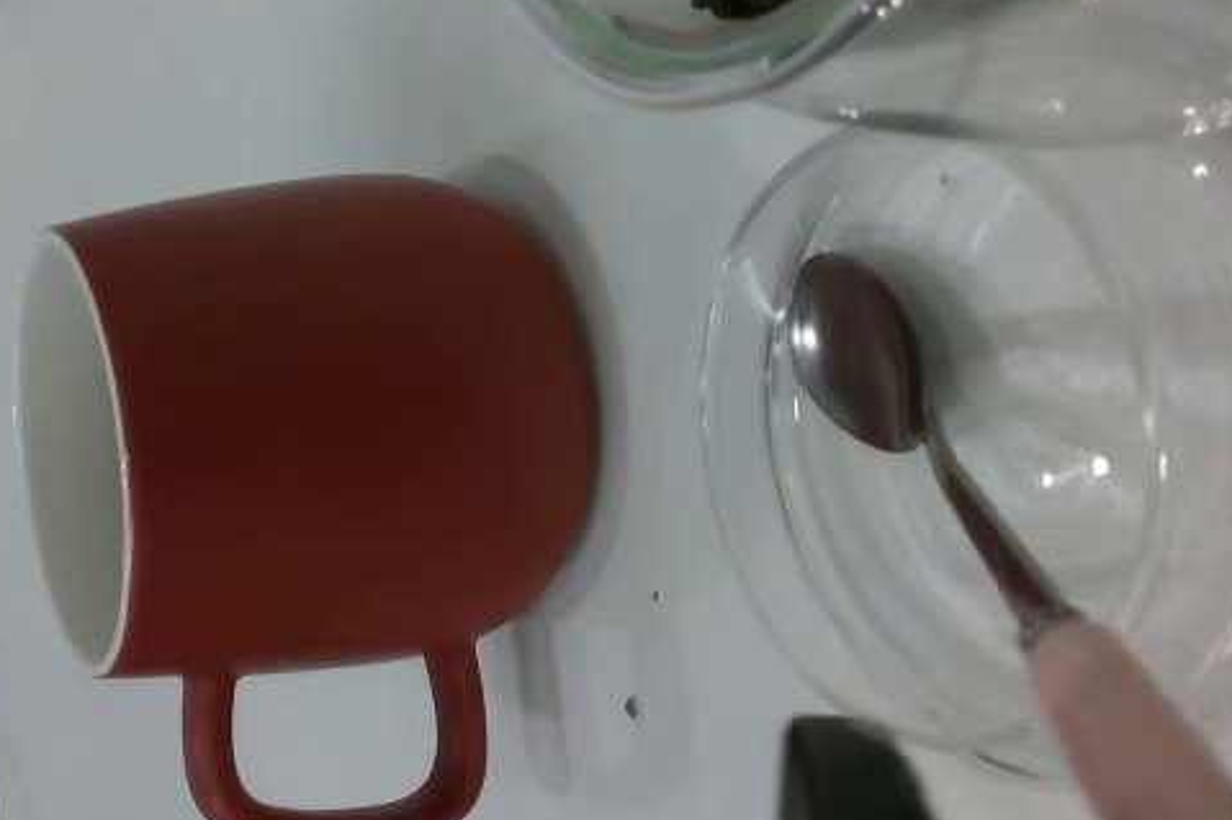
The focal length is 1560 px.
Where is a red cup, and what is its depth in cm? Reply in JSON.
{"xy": [304, 399], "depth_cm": 25.3}
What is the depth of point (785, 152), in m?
0.23
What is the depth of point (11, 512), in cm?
75.2
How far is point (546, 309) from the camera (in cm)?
27.9
